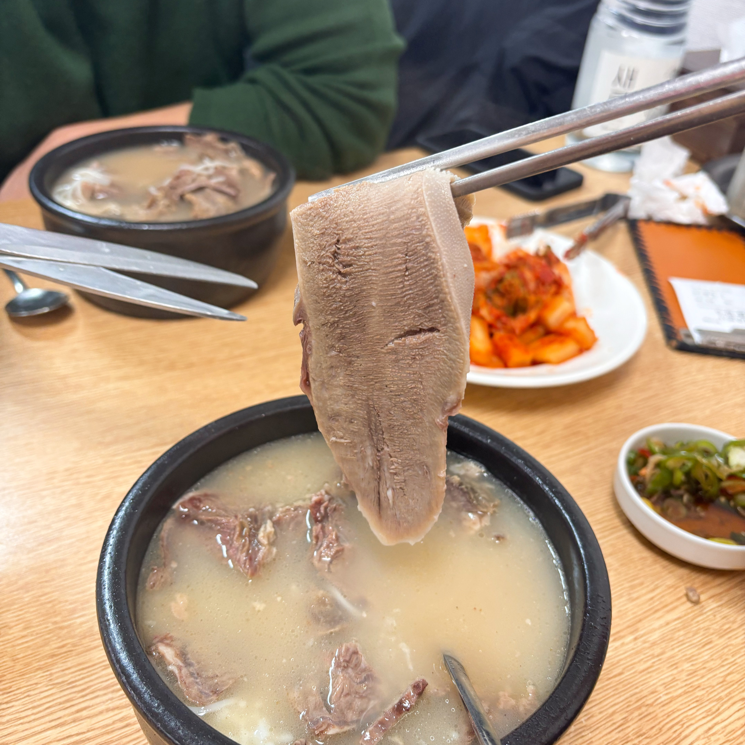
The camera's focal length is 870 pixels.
Estimate the chunk of beef in broth located at <386, 339>'s real width, not how big it looks in the image. Answer: Roughly 60 mm.
Width of the stone bowl of soup located at <172, 202> please. Answer: Roughly 157 mm.
the black stone bowl located at <182, 238> broader than 300 mm
(Y/N) Answer: N.
Checking: how far is the black stone bowl located at <182, 238> from the white plate located at <598, 310>? Answer: Roughly 246 mm.
